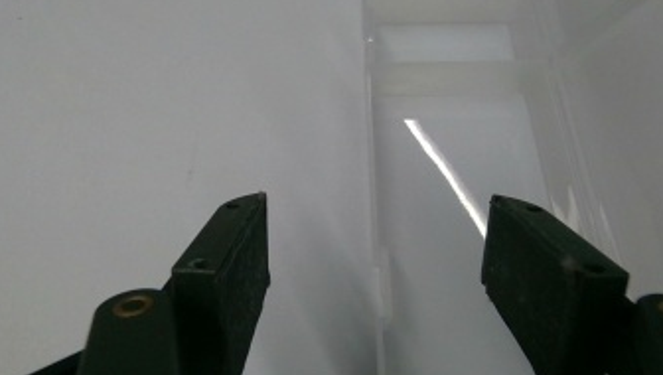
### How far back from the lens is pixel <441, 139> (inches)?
approx. 7.0 in

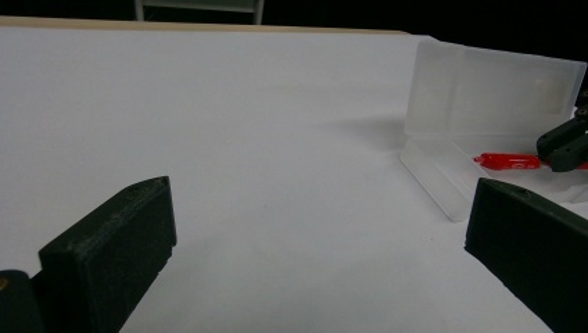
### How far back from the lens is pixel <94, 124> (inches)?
approx. 8.6 in

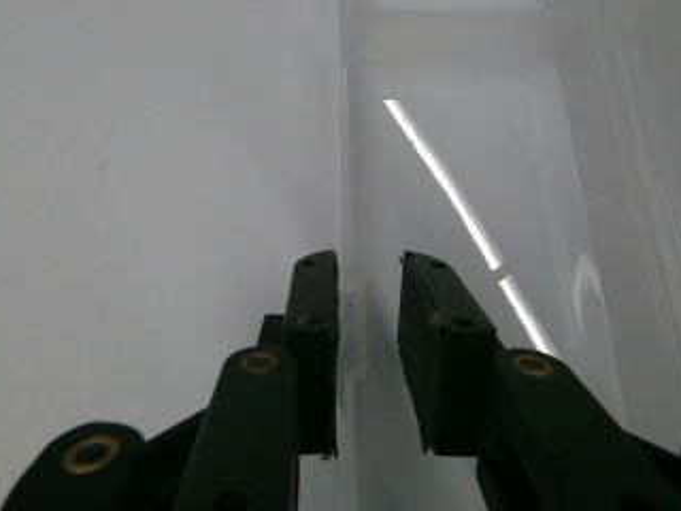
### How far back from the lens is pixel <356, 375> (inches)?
approx. 3.9 in

